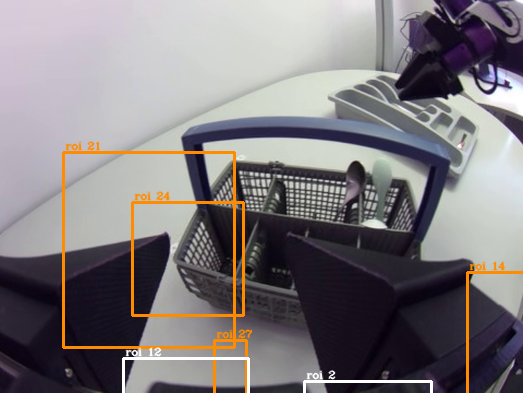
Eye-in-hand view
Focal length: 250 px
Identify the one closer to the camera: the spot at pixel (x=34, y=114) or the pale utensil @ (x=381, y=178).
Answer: The pale utensil @ (x=381, y=178), it seems.
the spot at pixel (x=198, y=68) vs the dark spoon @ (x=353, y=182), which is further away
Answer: The spot at pixel (x=198, y=68) is farther.
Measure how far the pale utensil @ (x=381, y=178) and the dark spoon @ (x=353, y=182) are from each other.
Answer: Estimated: 3.4 cm.
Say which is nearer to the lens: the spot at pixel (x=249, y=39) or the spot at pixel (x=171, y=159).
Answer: The spot at pixel (x=171, y=159) is in front.
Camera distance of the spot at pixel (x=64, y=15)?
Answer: About 30.4 cm from the camera.
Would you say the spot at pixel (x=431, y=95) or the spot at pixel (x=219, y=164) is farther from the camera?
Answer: It would be the spot at pixel (x=219, y=164).
